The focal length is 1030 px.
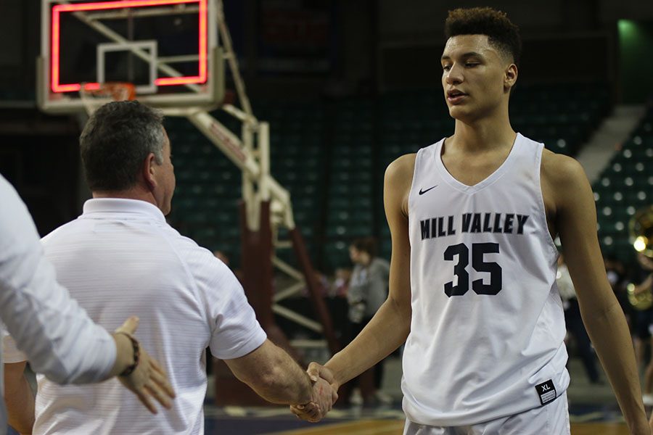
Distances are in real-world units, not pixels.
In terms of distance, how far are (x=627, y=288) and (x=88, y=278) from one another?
11.5m

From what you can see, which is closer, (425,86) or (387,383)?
(387,383)

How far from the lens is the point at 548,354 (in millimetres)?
3139

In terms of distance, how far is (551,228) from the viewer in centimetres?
325

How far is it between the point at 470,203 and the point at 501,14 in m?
0.65

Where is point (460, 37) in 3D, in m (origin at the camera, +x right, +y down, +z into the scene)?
(0.44, -0.59, 3.41)

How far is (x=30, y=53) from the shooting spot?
21.3 meters

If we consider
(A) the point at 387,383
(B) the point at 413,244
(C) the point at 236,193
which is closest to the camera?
(B) the point at 413,244

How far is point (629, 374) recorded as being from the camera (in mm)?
3166

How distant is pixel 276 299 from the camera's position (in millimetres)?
12555

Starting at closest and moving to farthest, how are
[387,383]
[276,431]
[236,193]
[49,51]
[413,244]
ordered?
[413,244]
[276,431]
[49,51]
[387,383]
[236,193]

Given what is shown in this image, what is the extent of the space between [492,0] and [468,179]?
63.9 ft

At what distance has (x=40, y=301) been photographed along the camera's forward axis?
198 cm

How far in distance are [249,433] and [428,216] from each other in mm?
5846

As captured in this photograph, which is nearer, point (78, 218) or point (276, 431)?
point (78, 218)

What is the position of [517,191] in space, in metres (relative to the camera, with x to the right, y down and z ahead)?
(0.60, -0.08, 3.22)

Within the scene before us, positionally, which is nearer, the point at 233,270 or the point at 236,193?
the point at 233,270

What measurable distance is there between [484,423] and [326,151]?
17.9 m

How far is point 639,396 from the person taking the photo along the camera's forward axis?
3162mm

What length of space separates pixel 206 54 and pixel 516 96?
479 inches

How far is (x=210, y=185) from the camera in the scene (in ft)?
64.4

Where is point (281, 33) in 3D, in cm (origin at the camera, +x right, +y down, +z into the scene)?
(-97, -399, 2242)

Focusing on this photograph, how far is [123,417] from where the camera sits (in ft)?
9.01
